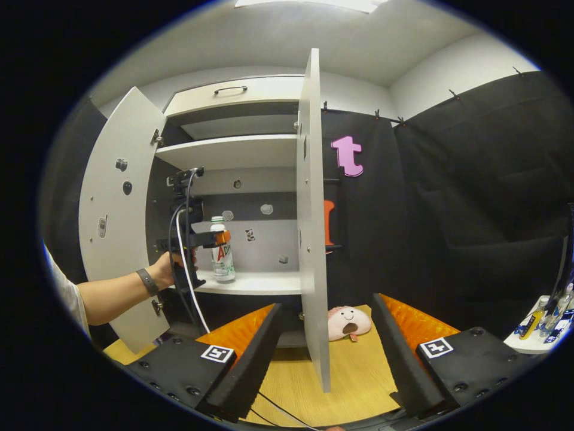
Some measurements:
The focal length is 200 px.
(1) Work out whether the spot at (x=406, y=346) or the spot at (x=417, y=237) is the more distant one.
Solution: The farther one is the spot at (x=417, y=237).
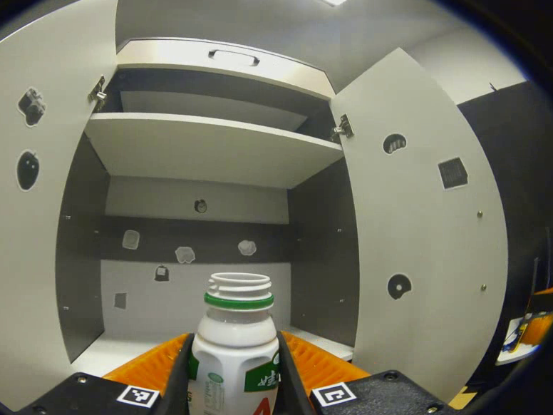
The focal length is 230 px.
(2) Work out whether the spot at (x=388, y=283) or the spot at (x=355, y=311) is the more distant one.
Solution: The farther one is the spot at (x=355, y=311).
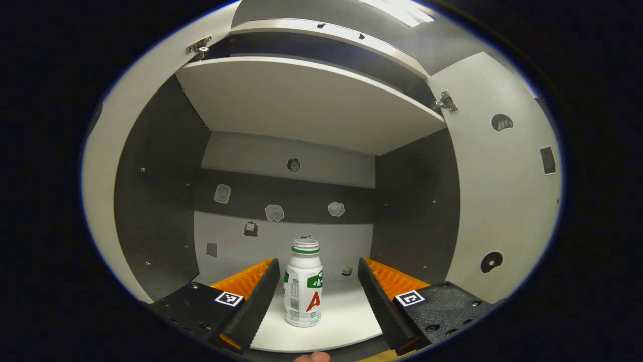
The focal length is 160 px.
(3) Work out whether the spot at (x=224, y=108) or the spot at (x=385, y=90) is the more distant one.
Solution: The farther one is the spot at (x=224, y=108).
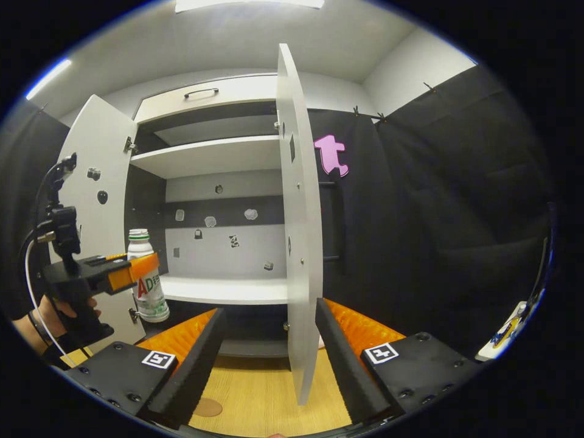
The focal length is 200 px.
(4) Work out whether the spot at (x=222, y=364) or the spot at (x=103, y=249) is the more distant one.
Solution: The farther one is the spot at (x=222, y=364).
